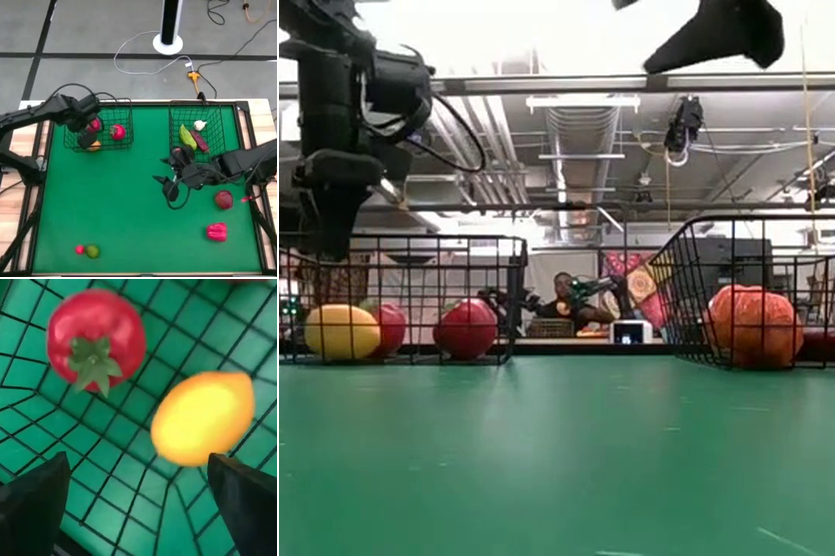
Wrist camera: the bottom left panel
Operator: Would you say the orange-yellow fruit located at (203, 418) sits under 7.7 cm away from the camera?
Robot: No.
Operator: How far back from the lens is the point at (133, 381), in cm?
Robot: 20.4 cm.
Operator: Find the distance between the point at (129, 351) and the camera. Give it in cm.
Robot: 14.7 cm.
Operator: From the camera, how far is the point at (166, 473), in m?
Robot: 0.213 m.
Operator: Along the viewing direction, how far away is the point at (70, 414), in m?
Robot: 0.214 m.
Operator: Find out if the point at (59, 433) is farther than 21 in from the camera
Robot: No.
